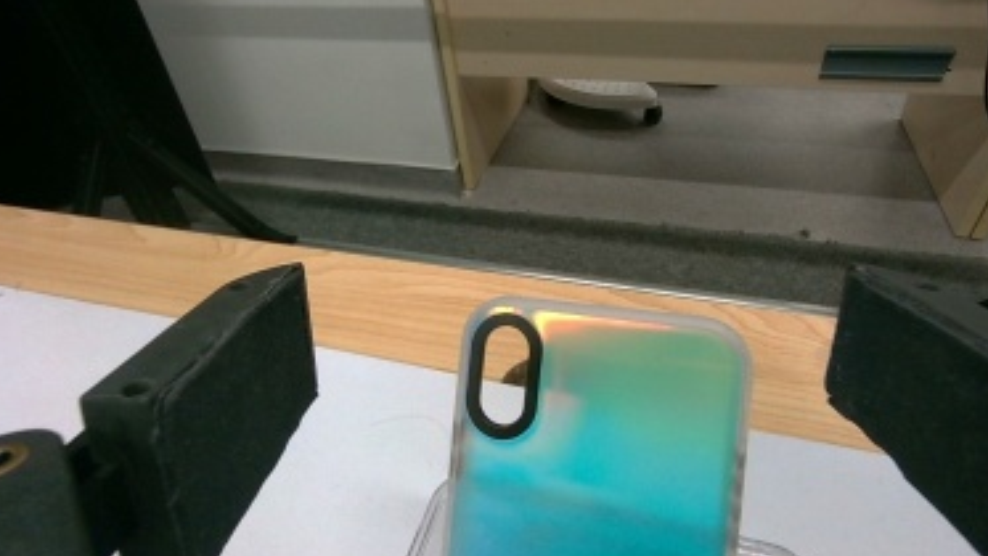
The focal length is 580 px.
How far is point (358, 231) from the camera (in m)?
1.484
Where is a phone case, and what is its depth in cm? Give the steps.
Pixel: (594, 483)
Opposite edges: (456, 431), (743, 455)
Size in pixels = √((743 - 456)² + (455 - 431)²) = 288 px
Actual size ≈ 7.2 cm
Depth = focal length · actual size / size in pixels = 580 · 7.2 / 288 = 14.5 cm
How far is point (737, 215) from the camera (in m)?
1.397
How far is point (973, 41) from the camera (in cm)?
99.3
